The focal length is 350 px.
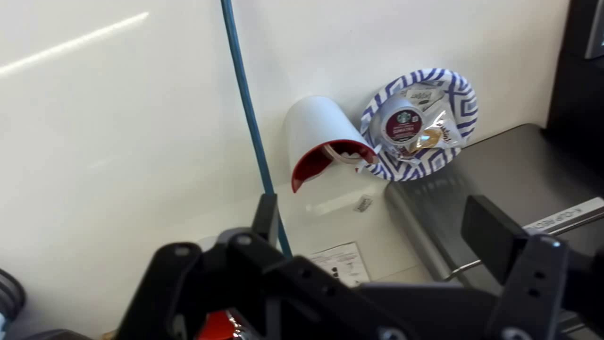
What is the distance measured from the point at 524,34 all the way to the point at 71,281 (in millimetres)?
684

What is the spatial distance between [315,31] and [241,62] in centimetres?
9.8

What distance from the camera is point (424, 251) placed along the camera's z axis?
1.337 feet

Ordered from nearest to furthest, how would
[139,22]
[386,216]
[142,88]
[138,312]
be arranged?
[138,312]
[139,22]
[142,88]
[386,216]

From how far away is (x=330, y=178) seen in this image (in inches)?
18.84

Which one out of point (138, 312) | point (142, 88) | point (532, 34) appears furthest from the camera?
point (532, 34)

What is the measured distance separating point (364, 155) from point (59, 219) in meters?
0.39

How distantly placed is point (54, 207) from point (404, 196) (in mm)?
444

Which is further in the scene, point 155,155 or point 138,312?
point 155,155

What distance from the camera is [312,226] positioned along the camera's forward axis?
20.88 inches

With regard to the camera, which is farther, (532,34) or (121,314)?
(121,314)

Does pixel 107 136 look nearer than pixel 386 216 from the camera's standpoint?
Yes

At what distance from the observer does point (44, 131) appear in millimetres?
367

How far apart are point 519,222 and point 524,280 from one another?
334 mm

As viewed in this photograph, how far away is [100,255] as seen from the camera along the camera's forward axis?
1.600 feet

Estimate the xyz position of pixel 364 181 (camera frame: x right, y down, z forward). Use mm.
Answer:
(86, 15, 494)

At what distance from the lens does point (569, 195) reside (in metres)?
0.38

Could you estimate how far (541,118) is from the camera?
0.48 metres

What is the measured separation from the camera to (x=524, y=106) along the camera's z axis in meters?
0.46

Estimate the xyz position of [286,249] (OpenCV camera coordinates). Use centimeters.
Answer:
(-1.9, 7.8, 34.7)

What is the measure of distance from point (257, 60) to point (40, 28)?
0.20m

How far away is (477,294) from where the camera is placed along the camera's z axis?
0.09 metres

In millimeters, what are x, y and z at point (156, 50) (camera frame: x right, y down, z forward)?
(-145, -119, 340)
